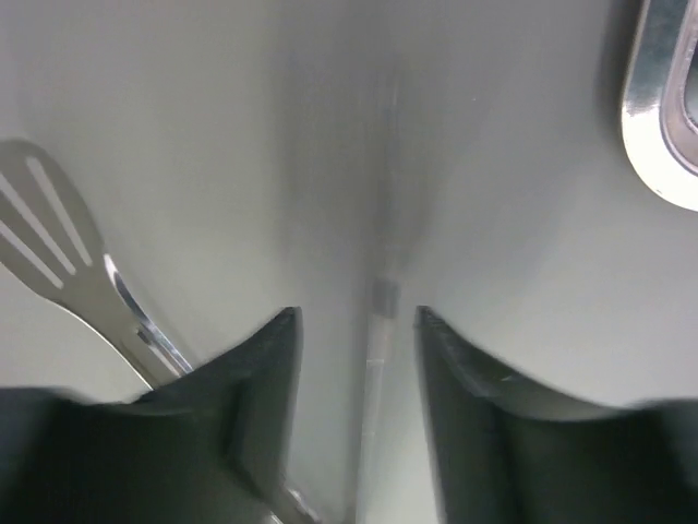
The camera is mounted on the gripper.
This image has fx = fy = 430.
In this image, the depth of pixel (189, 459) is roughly 5.5 cm.
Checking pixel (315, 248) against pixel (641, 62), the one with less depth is pixel (641, 62).
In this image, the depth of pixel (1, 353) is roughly 23.3 cm.
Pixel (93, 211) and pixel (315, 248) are 9.6 cm apart.
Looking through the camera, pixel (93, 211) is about 17.7 cm away.
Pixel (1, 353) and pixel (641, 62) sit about 31.5 cm from each other.
